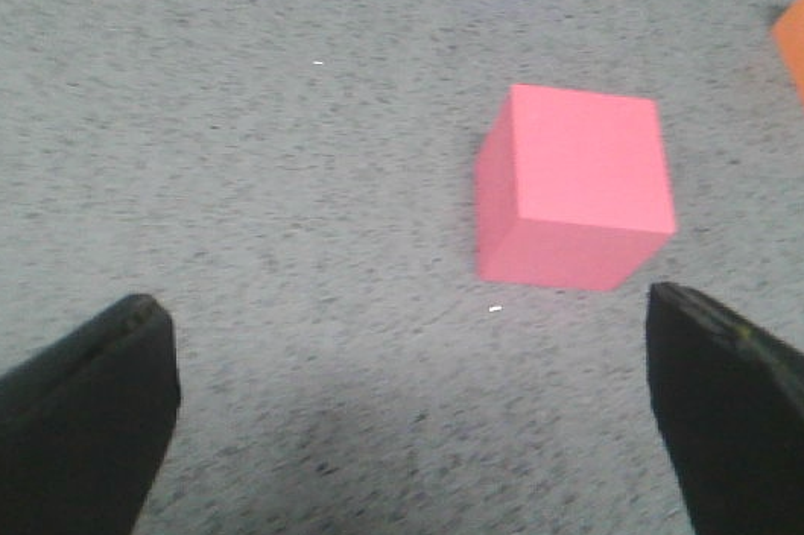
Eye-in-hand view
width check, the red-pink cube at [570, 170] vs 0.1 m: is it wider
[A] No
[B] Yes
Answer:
A
